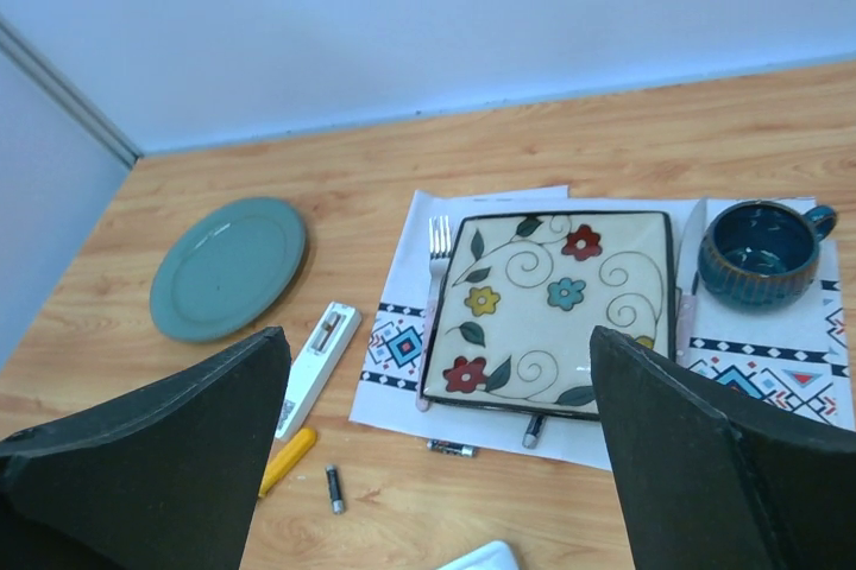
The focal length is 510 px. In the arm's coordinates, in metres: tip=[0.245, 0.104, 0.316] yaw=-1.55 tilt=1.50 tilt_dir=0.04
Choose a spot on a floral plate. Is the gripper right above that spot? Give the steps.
Floral plate: at (553, 273)
Going straight down, the gripper lands at: (551, 531)
Error right in the image ≈ 0.033 m
Error up in the image ≈ 0.225 m
Image right, in the arm's axes = (cos(yaw), sin(yaw)) = (cos(-1.55), sin(-1.55)) = (0.021, -1.000)
Image up, in the arm's axes = (-sin(yaw), cos(yaw)) = (1.000, 0.021)
Move = error right * image right + error up * image up = 0.033 * (0.021, -1.000) + 0.225 * (1.000, 0.021) = (0.226, -0.028) m
New position = tip + move = (0.245, 0.104) + (0.226, -0.028) = (0.471, 0.076) m
Distance to move = sqrt(0.226^2 + (-0.028)^2) = 0.228 m
Lined up (within 0.02 m)? 0.228 >= 0.02, so no
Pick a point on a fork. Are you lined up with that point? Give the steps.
Fork: at (441, 244)
Going straight down, the gripper lands at: (551, 531)
Error right in the image ≈ -0.080 m
Error up in the image ≈ 0.290 m
Image right, in the arm's axes = (cos(yaw), sin(yaw)) = (cos(-1.55), sin(-1.55)) = (0.021, -1.000)
Image up, in the arm's axes = (-sin(yaw), cos(yaw)) = (1.000, 0.021)
Move = error right * image right + error up * image up = -0.080 * (0.021, -1.000) + 0.290 * (1.000, 0.021) = (0.288, 0.086) m
New position = tip + move = (0.245, 0.104) + (0.288, 0.086) = (0.533, 0.190) m
Distance to move = sqrt(0.288^2 + 0.086^2) = 0.301 m
Lined up (within 0.02 m)? 0.301 >= 0.02, so no
